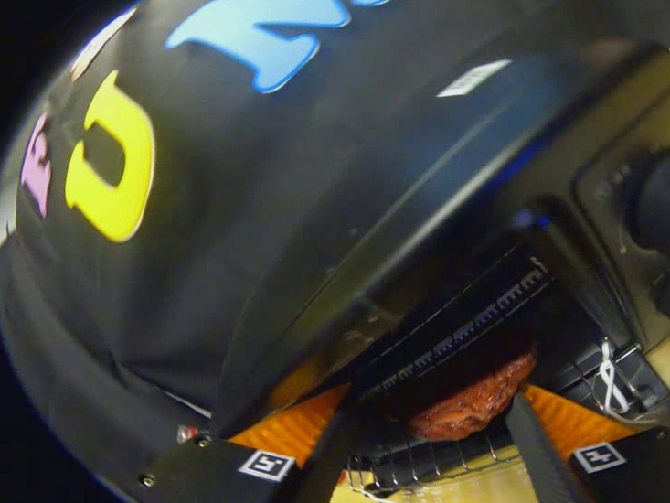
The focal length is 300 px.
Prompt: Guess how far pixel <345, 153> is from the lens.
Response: 37 cm

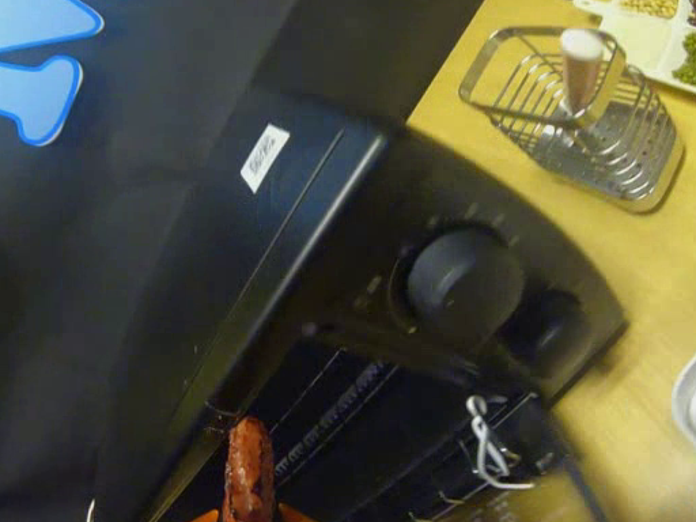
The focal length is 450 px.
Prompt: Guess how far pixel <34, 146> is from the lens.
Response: 35 cm

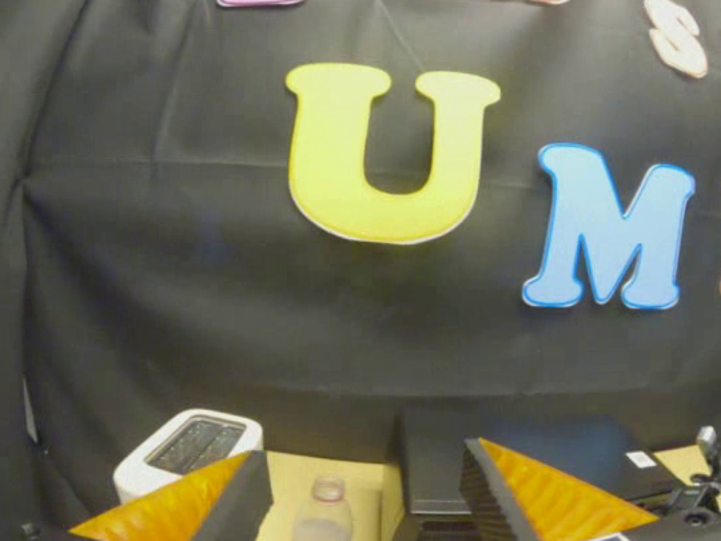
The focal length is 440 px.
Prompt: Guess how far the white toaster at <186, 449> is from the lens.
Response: 44 cm

